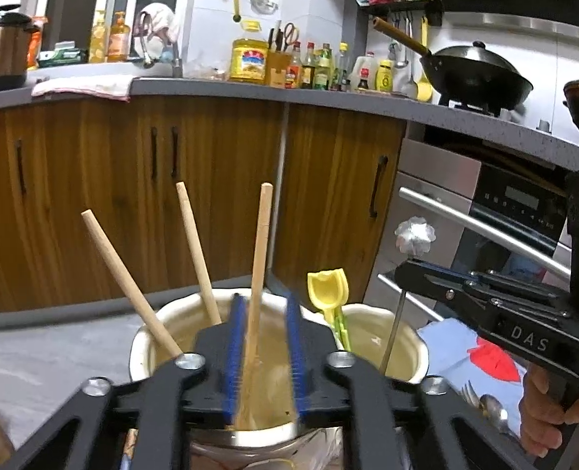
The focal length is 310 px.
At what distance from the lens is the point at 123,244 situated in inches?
34.11

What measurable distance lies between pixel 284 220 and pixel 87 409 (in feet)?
3.418

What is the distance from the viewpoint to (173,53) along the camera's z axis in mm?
1046

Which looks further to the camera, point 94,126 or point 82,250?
point 82,250

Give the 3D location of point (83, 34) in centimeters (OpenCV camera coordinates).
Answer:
(-93.0, -92.4, 95.1)

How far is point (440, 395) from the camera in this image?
0.218 ft

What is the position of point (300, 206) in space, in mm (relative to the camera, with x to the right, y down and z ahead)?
(37, -92, 1000)

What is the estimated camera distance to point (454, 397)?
2.57 inches

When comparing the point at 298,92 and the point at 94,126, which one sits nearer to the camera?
the point at 94,126

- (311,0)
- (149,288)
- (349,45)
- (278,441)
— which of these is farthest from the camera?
(349,45)

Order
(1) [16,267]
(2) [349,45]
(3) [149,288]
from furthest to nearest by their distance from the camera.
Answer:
(2) [349,45] → (3) [149,288] → (1) [16,267]

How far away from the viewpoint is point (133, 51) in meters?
1.089

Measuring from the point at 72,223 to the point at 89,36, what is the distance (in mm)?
948

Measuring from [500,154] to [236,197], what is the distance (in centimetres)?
80.4

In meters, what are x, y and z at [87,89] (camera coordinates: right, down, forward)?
(-0.507, -0.371, 0.596)

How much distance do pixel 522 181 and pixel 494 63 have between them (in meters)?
0.367

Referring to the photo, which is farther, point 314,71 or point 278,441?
point 314,71

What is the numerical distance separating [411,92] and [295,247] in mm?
808

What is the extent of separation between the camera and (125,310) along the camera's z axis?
96.7 cm

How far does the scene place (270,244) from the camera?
3.879 ft

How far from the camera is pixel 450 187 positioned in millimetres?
553

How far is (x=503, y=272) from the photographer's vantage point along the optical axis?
472 mm

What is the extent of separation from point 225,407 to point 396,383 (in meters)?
0.048
